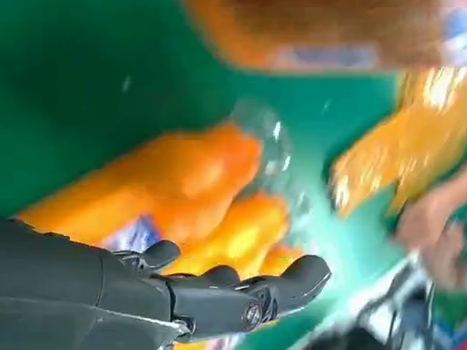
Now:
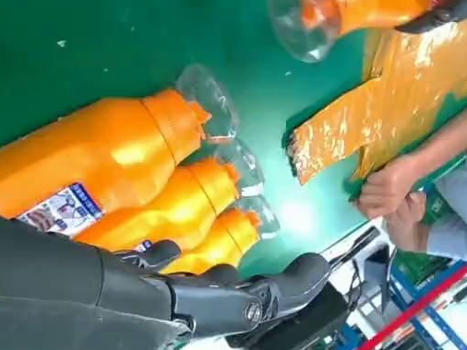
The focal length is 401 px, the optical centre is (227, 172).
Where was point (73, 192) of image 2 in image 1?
[141, 225]
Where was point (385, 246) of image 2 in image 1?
[422, 286]
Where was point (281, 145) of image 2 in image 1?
[322, 178]
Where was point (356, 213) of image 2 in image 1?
[393, 249]
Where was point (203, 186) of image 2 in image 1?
[255, 219]
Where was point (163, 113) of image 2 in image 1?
[220, 143]
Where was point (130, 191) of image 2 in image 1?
[191, 222]
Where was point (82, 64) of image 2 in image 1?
[144, 102]
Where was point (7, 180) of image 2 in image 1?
[80, 214]
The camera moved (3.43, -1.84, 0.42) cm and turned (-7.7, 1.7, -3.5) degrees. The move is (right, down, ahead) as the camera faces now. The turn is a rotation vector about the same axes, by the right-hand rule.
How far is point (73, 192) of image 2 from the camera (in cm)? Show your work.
In image 1: (141, 225)
Lens distortion: small
Without the rotation = (141, 225) rotated by (7.7, -1.7, 3.5) degrees = (128, 165)
Shift in x = 128 − 73 = 55 px
Pixels from centre = 128 − 227 = -99 px
Depth = (focal length × move right − pixels from centre × move ahead) / shift = (401 × 3.43 − (-99) × 0.42) / 55 = (1375.43 − (-41.58)) / 55 = 1417.01 / 55 = 25.8 cm
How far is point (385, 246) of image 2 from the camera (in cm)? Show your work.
In image 1: (422, 286)
Lens distortion: small
Without the rotation = (422, 286) rotated by (7.7, -1.7, 3.5) degrees = (397, 239)
Shift in x = 397 − 385 = 12 px
Pixels from centre = 397 − 227 = 170 px
Depth = (focal length × move right − pixels from centre × move ahead) / shift = (401 × 3.43 − 170 × 0.42) / 12 = (1375.43 − 71.4) / 12 = 1304.03 / 12 = 108.7 cm
